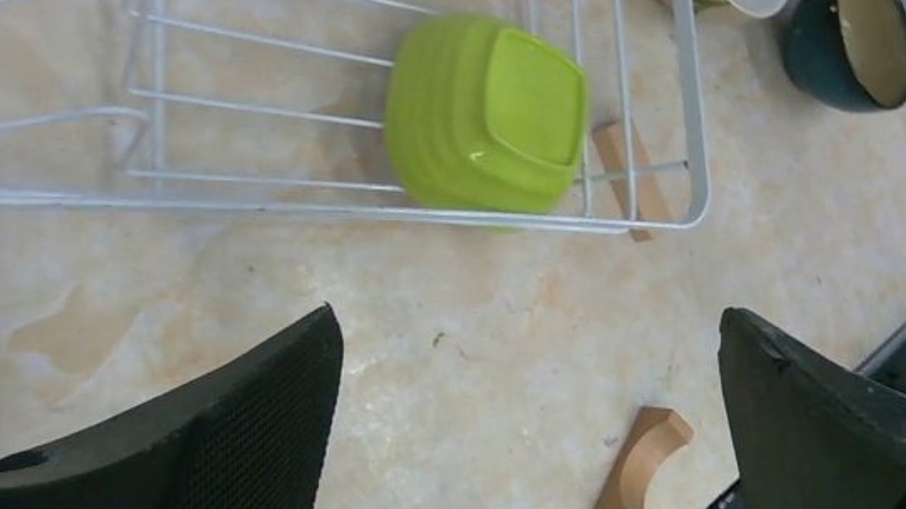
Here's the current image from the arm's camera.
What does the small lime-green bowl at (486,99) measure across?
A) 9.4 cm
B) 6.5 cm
A

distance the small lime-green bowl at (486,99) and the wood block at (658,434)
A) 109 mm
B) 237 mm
B

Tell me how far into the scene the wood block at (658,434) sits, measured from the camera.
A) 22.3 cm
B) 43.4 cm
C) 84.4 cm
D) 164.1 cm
B

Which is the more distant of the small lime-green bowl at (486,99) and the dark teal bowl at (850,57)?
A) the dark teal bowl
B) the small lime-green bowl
A

